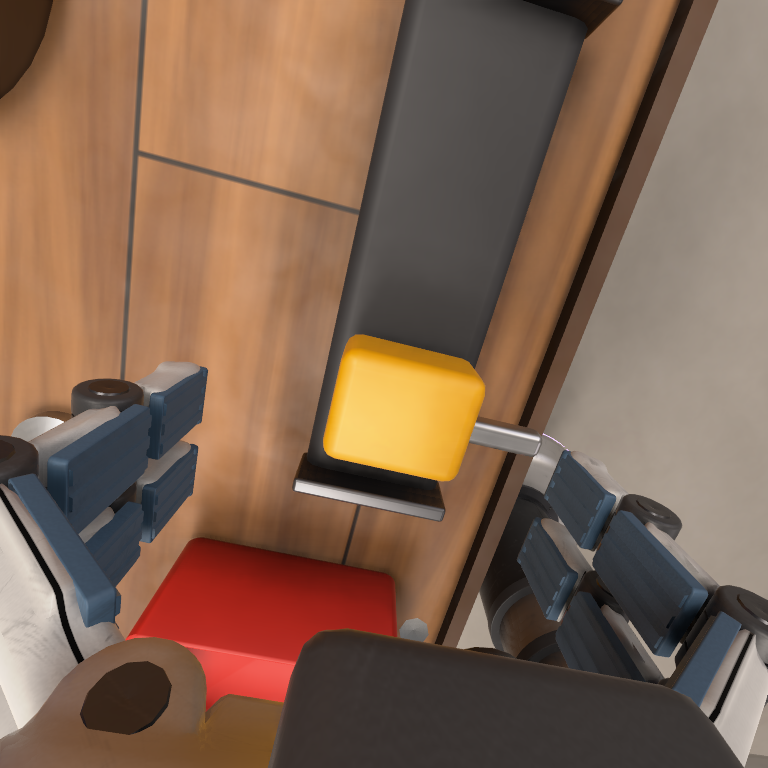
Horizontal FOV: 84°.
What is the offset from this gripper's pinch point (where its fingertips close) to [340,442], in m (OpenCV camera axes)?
(-0.013, -0.008, 0.010)

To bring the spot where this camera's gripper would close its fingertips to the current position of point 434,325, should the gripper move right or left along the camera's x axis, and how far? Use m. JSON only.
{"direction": "right", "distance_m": 0.026}

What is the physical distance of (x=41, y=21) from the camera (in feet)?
0.566

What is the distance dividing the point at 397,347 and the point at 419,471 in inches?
1.93

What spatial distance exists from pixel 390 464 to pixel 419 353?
0.045m

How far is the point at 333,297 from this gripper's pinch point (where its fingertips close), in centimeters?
10.1

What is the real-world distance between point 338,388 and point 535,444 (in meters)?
0.079

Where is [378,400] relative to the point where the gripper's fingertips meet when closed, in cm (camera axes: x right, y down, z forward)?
(0.1, -2.4, 0.5)

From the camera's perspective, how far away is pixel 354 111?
0.611 feet

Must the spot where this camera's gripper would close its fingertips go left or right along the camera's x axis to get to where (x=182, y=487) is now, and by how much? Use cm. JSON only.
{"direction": "left", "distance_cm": 6.2}

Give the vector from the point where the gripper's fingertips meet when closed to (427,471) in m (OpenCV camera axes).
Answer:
(0.020, 0.003, 0.015)

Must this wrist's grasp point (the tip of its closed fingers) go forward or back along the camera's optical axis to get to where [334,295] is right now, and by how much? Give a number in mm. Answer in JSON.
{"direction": "forward", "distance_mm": 65}

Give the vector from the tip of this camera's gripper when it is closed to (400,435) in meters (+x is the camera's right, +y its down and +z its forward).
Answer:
(0.009, -0.011, 0.009)

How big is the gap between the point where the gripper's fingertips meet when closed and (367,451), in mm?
13

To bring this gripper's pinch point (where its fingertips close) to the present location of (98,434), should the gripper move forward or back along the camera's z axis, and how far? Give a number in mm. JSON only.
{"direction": "back", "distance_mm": 61}

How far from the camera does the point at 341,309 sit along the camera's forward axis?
0.190 m

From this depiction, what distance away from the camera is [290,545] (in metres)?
0.259

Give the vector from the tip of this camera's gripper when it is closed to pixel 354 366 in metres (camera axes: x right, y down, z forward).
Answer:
(-0.007, -0.036, 0.001)

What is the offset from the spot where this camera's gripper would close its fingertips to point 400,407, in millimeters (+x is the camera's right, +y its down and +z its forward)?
(9, -22, 6)

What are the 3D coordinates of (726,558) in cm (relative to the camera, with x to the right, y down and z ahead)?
(107.0, 54.5, 131.7)
